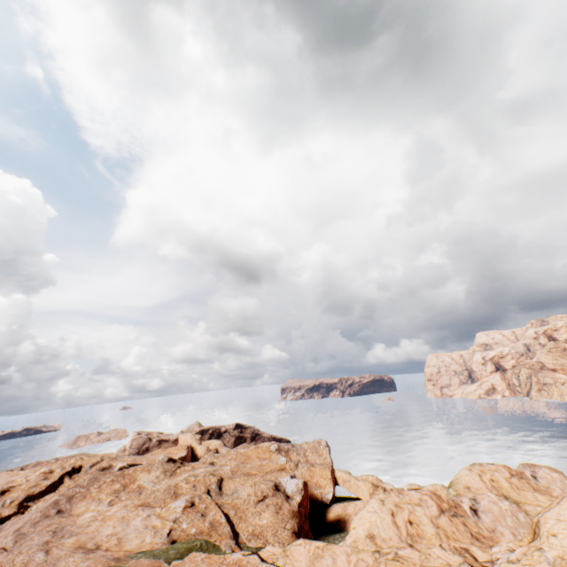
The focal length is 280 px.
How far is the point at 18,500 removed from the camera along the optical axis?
4706 centimetres

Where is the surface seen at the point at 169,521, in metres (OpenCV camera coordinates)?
(-13.13, 27.43, 32.69)

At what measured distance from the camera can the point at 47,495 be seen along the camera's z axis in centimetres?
5056

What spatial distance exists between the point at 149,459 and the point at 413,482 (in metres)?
62.3

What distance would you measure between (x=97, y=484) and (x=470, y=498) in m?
54.2

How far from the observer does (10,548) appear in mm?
29312

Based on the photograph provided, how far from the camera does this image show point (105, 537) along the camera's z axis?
98.7 ft

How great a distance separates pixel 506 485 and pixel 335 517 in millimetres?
24730

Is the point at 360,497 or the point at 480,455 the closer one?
the point at 360,497

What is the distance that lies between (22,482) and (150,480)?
93.3ft

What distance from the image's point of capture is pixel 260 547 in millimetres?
30359

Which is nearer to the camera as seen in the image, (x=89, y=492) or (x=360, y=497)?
(x=89, y=492)

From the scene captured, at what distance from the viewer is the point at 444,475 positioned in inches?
2581

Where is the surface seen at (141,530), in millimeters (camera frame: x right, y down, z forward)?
(-15588, 27048, 31078)

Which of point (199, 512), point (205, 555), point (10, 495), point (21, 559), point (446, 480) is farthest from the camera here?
point (446, 480)

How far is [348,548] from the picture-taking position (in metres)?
21.8

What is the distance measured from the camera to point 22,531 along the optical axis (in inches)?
1292

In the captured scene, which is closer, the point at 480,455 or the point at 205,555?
the point at 205,555

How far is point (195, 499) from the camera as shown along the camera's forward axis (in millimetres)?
36219

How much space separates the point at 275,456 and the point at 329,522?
15263mm

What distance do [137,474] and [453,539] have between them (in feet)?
169

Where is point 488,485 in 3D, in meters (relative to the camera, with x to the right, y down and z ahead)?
(29.37, 28.86, 40.59)

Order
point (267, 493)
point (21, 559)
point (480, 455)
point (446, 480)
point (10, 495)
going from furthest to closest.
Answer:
point (480, 455) → point (446, 480) → point (10, 495) → point (267, 493) → point (21, 559)
